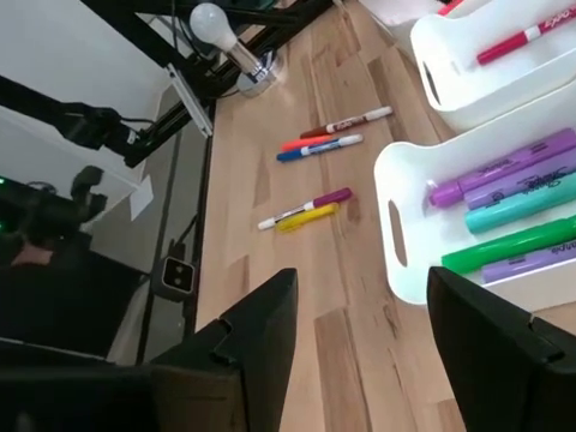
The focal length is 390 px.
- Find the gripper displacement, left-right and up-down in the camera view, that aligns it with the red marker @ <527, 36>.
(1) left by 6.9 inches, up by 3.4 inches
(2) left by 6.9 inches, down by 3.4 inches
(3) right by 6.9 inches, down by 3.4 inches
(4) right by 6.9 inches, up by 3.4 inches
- (4)
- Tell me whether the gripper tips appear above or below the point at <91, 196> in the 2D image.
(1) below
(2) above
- (1)
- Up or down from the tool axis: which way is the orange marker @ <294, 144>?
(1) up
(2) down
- (2)
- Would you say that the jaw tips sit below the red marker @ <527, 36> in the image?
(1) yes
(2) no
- (1)
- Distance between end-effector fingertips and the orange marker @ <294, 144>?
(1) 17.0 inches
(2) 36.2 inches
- (1)
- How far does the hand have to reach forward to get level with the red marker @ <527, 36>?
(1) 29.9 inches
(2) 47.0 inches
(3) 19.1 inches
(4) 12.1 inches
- (4)
